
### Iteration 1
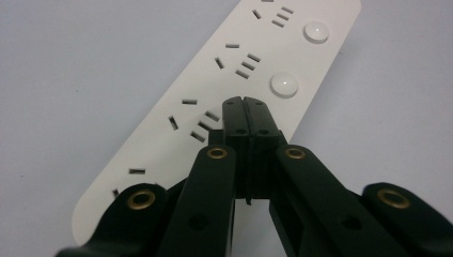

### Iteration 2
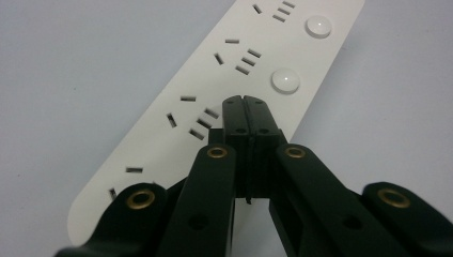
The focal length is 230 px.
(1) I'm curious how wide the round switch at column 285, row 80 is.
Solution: 1.5cm, roughly.
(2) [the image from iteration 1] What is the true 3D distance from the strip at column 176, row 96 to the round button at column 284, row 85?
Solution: My estimate is 6.0cm.
